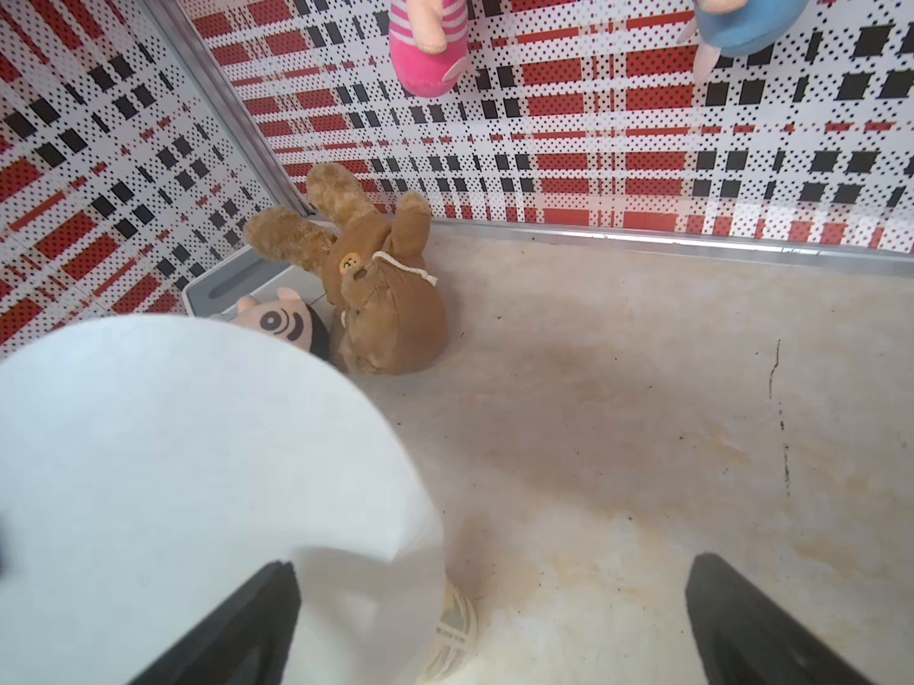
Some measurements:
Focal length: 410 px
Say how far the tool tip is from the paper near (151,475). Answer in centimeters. 8.1
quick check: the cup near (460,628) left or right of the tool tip left
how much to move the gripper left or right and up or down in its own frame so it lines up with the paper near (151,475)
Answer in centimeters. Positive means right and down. (-7.7, -2.5)
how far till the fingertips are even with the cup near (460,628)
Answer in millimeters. 104
